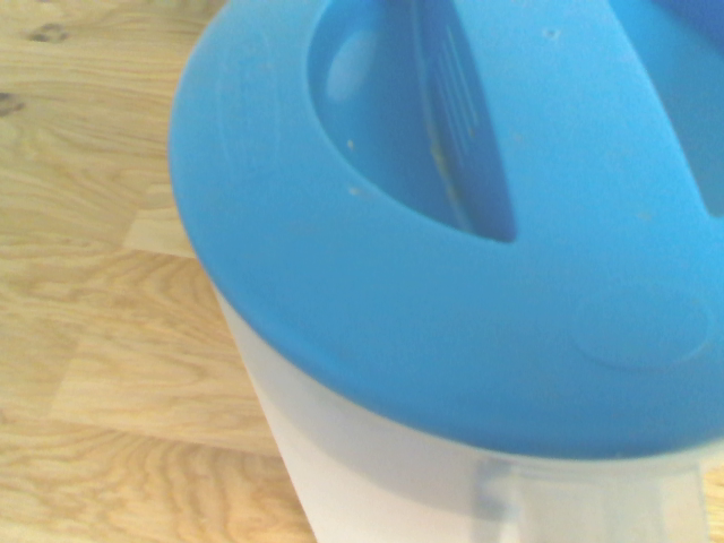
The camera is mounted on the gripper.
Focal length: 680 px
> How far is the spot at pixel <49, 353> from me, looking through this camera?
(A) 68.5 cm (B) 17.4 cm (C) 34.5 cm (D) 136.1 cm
C
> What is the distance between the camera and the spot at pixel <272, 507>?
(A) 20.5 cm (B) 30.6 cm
B
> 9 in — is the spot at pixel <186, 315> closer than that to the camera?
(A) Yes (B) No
B
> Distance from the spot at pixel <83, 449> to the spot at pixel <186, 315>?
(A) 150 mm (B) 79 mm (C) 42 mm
B
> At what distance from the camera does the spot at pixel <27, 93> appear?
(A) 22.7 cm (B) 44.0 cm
B
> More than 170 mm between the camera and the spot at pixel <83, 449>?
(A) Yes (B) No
A
